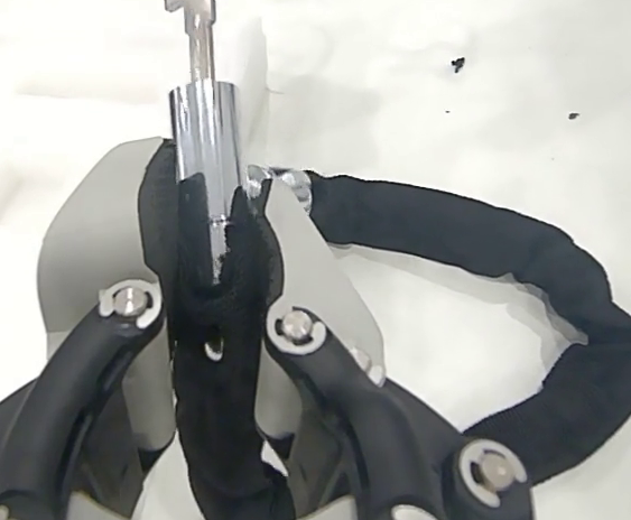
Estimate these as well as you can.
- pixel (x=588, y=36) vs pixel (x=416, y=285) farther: Pixel (x=588, y=36)
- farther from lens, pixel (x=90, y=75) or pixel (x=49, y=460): Pixel (x=90, y=75)
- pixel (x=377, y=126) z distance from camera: 32.3 cm
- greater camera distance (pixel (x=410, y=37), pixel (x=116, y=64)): Pixel (x=410, y=37)
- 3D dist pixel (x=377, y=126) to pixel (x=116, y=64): 16.5 cm
